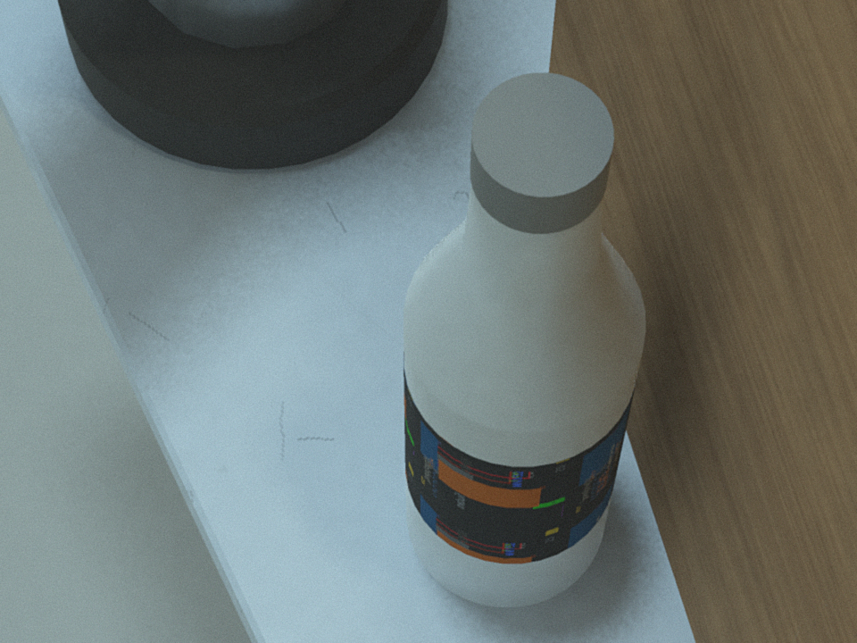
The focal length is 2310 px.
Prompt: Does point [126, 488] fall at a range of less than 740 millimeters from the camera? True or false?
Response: False.

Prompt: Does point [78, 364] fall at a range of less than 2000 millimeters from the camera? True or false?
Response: True.

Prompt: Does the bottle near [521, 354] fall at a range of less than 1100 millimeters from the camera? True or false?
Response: True.

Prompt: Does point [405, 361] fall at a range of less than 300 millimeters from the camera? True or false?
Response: False.

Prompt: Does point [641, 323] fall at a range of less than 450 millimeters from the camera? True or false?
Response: False.

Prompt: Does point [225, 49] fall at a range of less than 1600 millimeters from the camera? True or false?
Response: True.

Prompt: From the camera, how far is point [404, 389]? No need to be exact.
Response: Around 601 millimeters.

